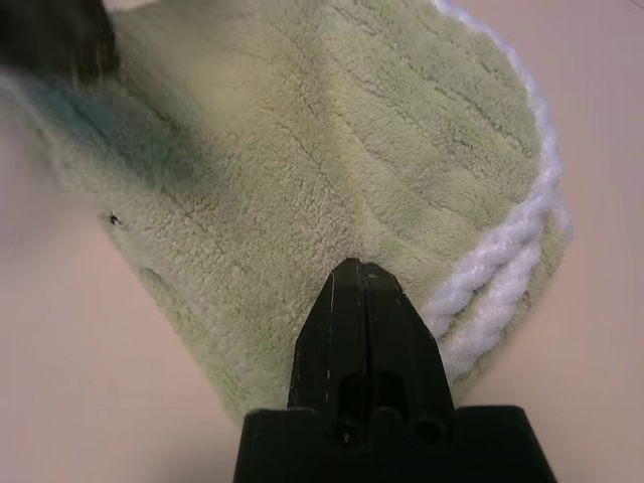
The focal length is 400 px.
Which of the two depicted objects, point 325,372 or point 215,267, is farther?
point 215,267

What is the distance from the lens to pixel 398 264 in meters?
0.13

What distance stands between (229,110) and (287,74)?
0.089ft

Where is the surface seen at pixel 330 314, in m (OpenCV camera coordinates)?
(0.003, 0.017, 0.094)

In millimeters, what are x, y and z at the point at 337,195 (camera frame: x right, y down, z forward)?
(7, -16, 140)

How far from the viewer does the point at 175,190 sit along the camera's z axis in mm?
134

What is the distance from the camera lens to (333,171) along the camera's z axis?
14.3 centimetres

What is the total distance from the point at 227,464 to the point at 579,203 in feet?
0.62

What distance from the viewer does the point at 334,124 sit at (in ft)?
0.49

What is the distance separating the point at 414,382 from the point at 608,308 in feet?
0.47

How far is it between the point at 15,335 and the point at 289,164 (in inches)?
4.13

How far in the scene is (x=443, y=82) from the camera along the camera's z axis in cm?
16.3

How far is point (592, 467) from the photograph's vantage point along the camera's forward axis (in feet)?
0.45

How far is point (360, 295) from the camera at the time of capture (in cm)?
10.1

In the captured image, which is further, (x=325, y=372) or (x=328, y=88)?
(x=328, y=88)

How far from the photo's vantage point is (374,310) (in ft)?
0.31

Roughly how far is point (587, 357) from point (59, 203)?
0.20 meters

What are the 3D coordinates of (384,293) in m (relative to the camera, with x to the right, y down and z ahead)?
(0.018, 0.014, 0.102)

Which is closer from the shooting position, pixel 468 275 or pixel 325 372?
pixel 325 372

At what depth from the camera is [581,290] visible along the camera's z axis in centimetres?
17.0
